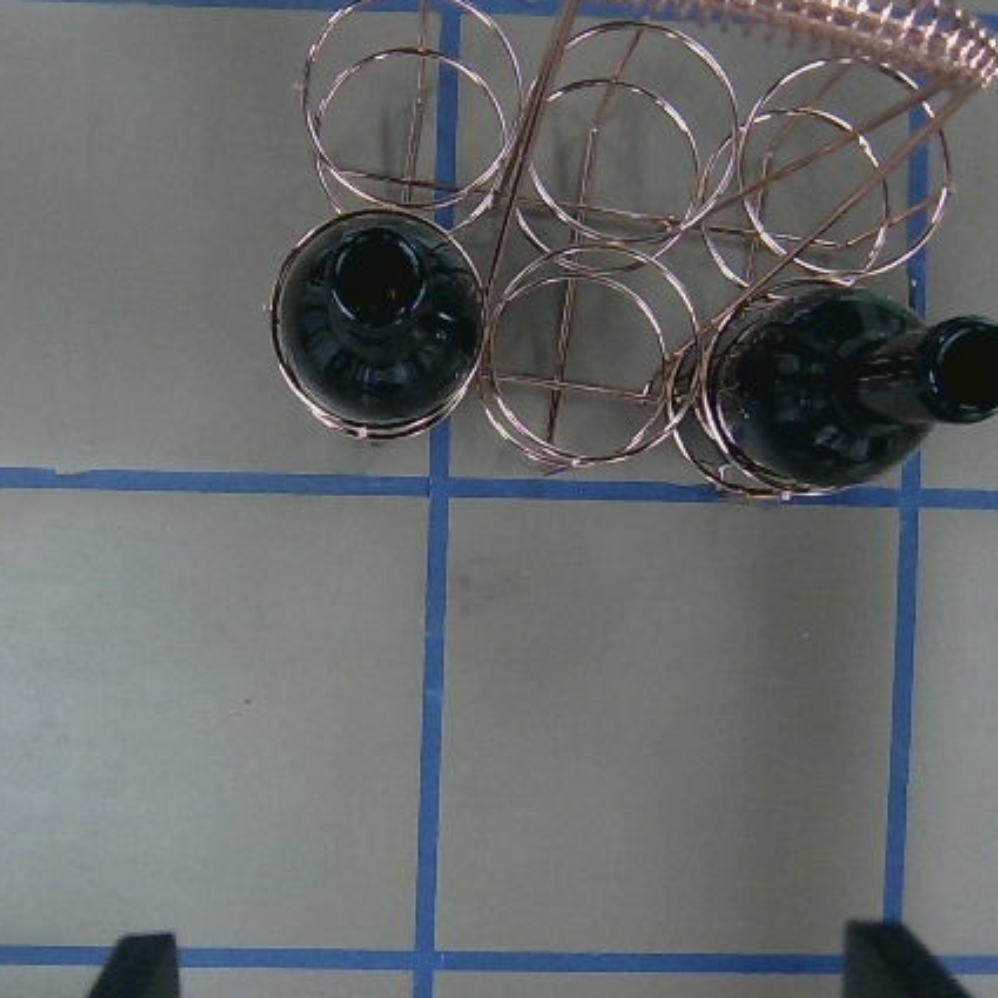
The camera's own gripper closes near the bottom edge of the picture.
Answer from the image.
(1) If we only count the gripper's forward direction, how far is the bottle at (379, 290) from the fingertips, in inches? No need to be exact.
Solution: 5 inches.
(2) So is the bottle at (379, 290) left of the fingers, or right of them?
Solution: Left.
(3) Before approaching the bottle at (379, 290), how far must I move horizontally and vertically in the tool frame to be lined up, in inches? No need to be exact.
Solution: Left: 1 inch; up: 5 inches.
